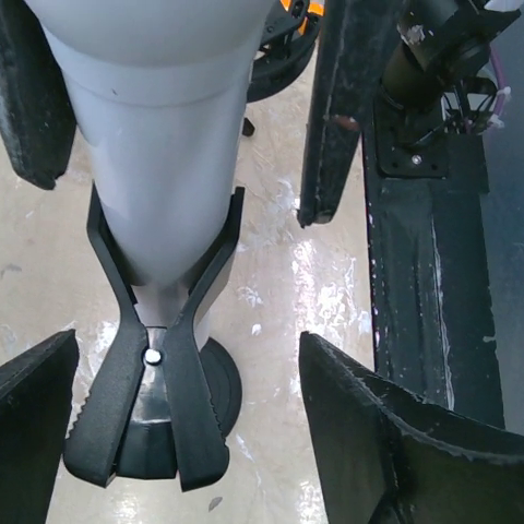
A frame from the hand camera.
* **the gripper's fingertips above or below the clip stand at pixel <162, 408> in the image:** Above
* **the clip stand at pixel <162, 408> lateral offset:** Left 0.2in
